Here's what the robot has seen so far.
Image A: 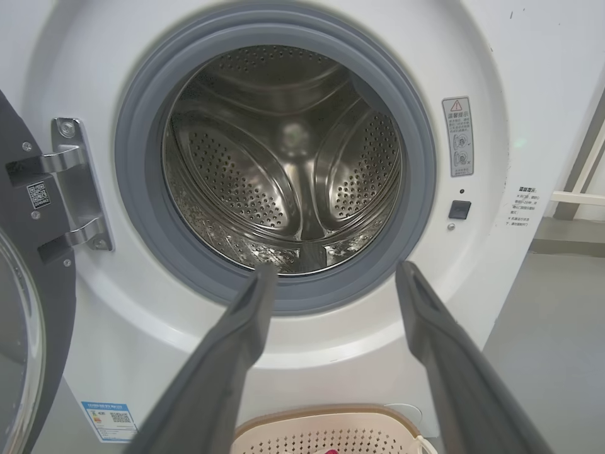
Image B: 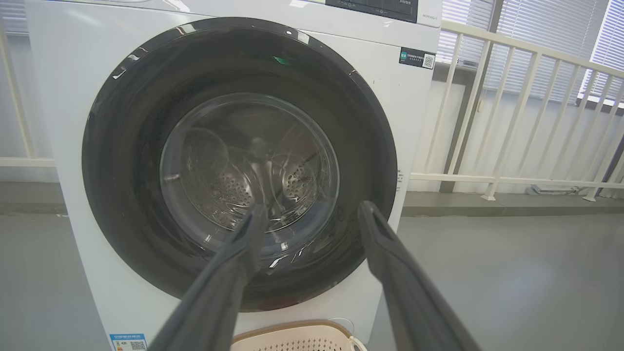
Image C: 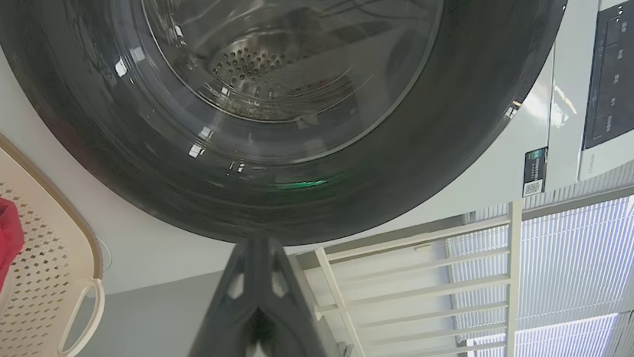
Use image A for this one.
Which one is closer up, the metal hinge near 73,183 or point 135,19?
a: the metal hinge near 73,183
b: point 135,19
b: point 135,19
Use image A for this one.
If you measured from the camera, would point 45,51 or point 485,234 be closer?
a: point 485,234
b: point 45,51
b: point 45,51
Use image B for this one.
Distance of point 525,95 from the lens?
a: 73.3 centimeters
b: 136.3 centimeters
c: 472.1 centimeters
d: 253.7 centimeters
b: 136.3 centimeters
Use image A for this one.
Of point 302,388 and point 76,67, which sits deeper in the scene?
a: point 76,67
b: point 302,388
b: point 302,388
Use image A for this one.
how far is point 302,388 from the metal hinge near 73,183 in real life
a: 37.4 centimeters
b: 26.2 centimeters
a: 37.4 centimeters
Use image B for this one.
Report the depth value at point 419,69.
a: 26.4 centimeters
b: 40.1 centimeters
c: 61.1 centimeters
b: 40.1 centimeters
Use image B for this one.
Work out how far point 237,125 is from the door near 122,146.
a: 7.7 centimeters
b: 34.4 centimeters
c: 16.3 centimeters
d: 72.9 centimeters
c: 16.3 centimeters
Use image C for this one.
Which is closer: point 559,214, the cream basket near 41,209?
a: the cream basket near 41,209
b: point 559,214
a: the cream basket near 41,209
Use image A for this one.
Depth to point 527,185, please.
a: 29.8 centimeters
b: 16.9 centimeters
a: 29.8 centimeters
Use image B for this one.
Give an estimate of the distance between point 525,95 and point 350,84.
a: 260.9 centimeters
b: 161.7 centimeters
b: 161.7 centimeters
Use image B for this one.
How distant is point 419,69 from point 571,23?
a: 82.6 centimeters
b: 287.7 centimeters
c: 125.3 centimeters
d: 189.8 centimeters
d: 189.8 centimeters
